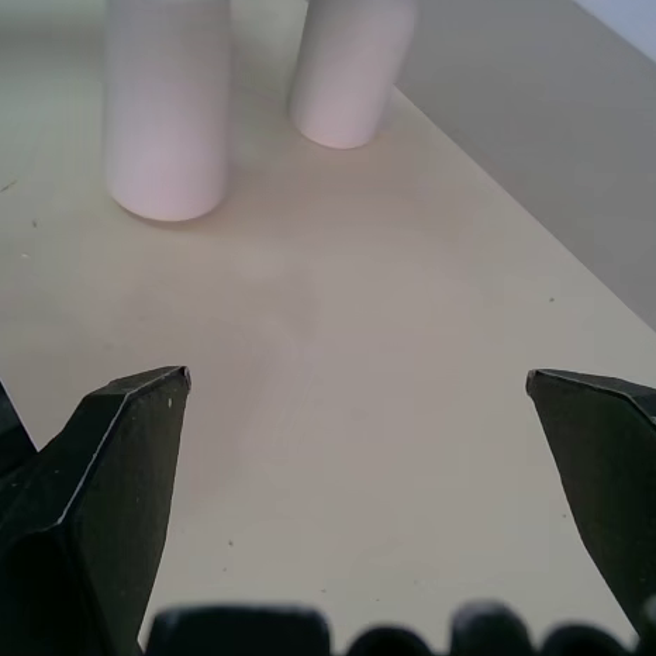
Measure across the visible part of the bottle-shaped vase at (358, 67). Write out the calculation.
Real span ~ 7.7 cm
Edge pixels: (299, 55), (398, 76)
Apparent span = sqrt((398 - 299)**2 + (76 - 55)**2) = 101 px
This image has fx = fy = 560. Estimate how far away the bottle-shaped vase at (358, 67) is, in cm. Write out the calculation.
Distance from the camera = focal length * real span / apparent span = 560 * 7.7 / 101 = 42.7 cm
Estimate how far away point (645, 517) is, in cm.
7.2
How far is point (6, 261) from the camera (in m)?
0.324
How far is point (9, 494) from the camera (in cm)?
6.1
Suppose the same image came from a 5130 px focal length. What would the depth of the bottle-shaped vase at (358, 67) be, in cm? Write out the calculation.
Distance from the camera = focal length * real span / apparent span = 5130 * 7.7 / 101 = 391.1 cm
